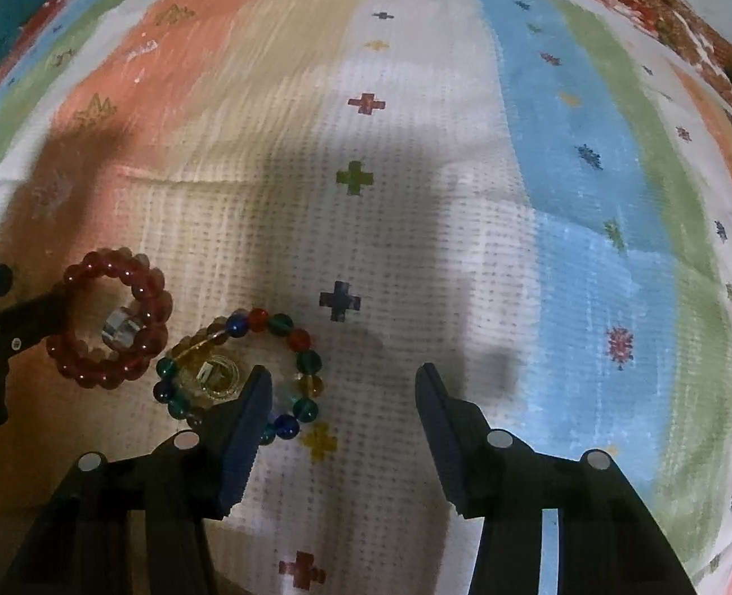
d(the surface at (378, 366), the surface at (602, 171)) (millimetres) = 179
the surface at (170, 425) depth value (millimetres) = 118
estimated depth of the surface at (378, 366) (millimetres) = 130
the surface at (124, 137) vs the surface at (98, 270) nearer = surface at (98, 270)
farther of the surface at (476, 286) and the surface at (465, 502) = surface at (476, 286)
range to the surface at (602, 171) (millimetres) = 167
